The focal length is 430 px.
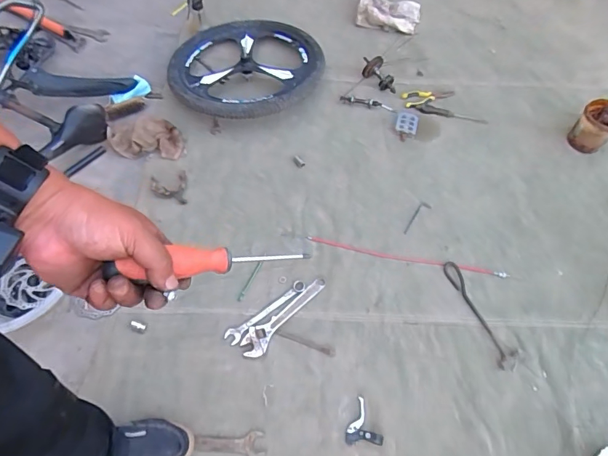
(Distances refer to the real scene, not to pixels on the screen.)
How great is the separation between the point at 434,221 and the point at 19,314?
3.754 feet

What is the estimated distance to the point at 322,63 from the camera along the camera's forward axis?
142.3 centimetres

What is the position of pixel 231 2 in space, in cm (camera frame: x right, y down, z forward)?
(-29.1, -90.5, 171.3)

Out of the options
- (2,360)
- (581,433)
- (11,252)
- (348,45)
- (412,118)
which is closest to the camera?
(11,252)

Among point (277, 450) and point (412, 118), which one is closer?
point (277, 450)

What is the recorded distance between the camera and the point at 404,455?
960mm

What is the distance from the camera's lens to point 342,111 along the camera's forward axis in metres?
1.439

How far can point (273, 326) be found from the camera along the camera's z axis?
1105 millimetres

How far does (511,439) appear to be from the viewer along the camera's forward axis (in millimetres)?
969

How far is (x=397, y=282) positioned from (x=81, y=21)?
158.7 cm

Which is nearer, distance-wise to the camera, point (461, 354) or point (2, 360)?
point (2, 360)

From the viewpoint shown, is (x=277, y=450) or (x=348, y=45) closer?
(x=277, y=450)

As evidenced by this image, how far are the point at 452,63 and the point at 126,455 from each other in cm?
150.5

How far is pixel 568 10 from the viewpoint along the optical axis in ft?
5.019

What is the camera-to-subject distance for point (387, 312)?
1117 millimetres

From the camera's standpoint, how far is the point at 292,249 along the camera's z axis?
1224 mm

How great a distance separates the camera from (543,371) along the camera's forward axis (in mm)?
1029

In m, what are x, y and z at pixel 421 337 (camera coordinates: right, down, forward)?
(0.301, 0.282, 1.092)

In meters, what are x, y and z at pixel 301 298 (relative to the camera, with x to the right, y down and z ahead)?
(-0.007, 0.188, 1.137)

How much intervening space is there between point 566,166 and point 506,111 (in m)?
0.258

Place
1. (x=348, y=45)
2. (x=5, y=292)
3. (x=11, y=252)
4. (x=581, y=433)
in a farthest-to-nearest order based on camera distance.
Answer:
1. (x=348, y=45)
2. (x=5, y=292)
3. (x=581, y=433)
4. (x=11, y=252)

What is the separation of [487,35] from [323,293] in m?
1.103

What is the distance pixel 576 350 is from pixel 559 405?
145 mm
